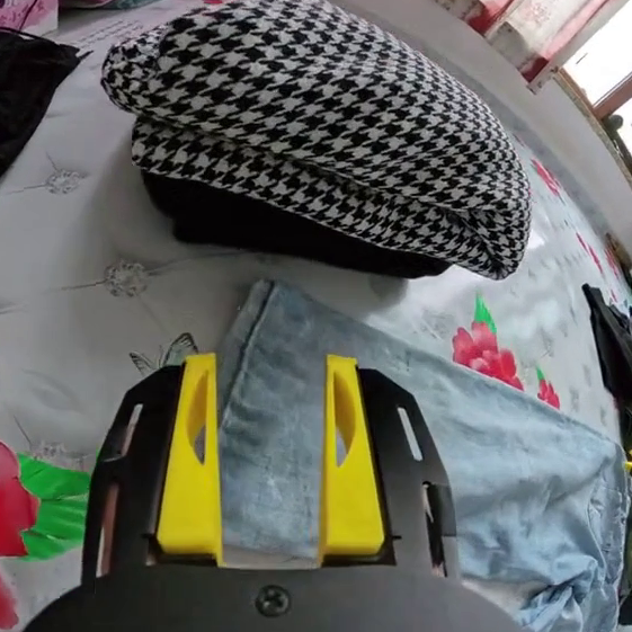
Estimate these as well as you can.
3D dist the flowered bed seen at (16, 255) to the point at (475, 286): 0.484 m
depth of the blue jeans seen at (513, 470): 0.297 m
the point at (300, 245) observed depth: 0.248 m
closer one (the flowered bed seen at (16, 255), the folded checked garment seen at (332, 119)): the folded checked garment
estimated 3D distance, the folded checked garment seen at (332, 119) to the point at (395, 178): 0.049 m
